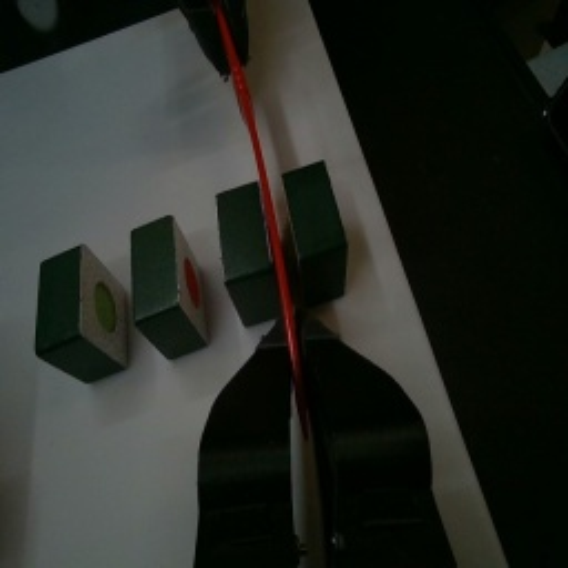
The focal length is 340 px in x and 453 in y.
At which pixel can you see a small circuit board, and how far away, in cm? I don't see the small circuit board anywhere in the frame.
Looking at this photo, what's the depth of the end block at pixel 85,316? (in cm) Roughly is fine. roughly 13 cm
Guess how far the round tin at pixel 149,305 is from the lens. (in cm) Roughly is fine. I don't see any round tin in this image.
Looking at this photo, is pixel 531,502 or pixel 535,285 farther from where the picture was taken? pixel 535,285
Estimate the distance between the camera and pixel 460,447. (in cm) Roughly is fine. roughly 12 cm
